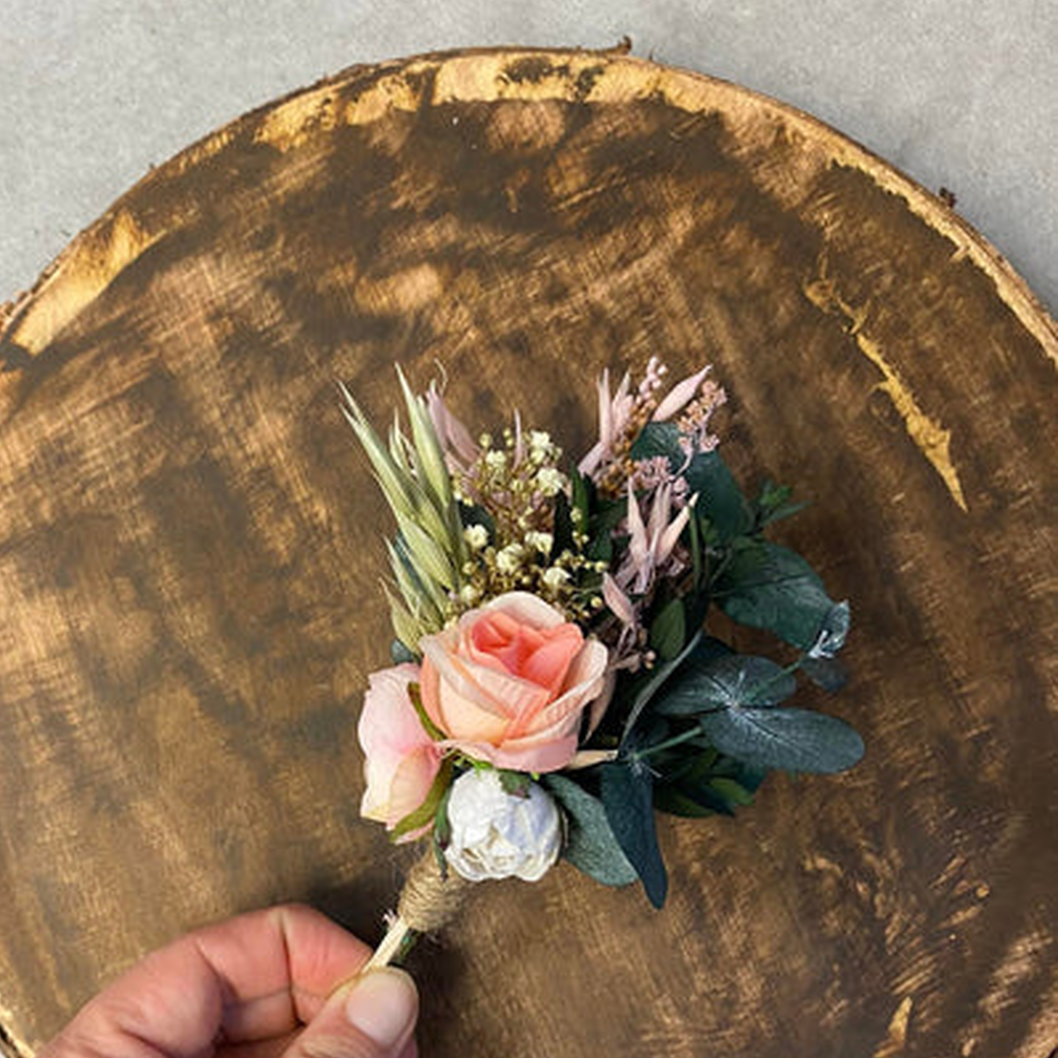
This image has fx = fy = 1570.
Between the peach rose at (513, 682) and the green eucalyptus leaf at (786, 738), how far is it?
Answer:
around 6.9 centimeters
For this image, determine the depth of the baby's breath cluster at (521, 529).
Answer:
around 36.2 centimeters
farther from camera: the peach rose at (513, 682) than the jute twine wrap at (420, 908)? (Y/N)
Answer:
N
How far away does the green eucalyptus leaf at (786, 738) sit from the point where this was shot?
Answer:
around 35.8 centimeters
